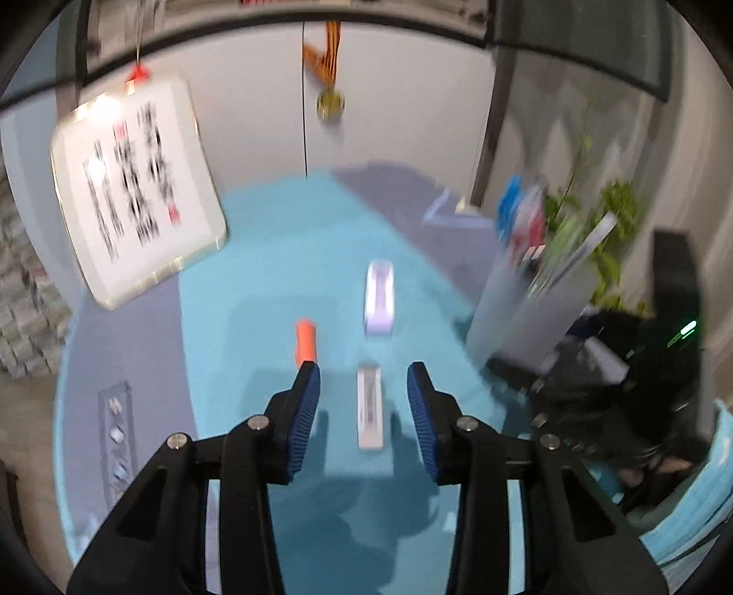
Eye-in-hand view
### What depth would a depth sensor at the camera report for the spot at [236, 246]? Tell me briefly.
299 mm or so.

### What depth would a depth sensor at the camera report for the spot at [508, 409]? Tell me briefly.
177 mm or so.

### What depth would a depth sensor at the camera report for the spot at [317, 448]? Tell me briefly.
158 mm or so.

